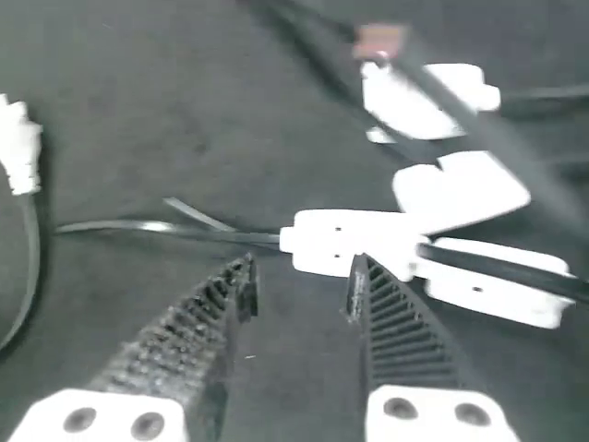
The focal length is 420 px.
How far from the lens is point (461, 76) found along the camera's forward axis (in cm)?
18.7

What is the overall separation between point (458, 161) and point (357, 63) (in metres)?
0.071

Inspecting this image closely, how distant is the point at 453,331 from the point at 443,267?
0.035 meters

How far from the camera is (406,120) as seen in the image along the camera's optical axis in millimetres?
200

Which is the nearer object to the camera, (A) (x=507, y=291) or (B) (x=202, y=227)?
(A) (x=507, y=291)

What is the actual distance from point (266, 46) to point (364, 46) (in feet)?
0.166

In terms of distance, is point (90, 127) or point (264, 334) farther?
point (90, 127)

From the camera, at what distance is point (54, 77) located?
232 millimetres

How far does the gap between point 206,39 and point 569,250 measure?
206 mm

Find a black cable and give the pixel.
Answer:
(138, 227)

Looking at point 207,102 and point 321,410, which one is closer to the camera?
point 321,410

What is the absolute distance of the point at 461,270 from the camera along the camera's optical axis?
0.176 meters

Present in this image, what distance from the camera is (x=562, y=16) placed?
7.96 inches

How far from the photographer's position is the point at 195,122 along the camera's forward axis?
0.219 metres

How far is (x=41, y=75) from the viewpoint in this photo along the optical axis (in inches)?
9.17

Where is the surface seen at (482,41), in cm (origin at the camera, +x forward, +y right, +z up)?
(20.6, 9.2, 8.8)

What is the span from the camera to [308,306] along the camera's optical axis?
0.661 feet

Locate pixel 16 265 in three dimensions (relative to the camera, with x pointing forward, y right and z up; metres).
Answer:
(0.221, -0.147, -0.023)
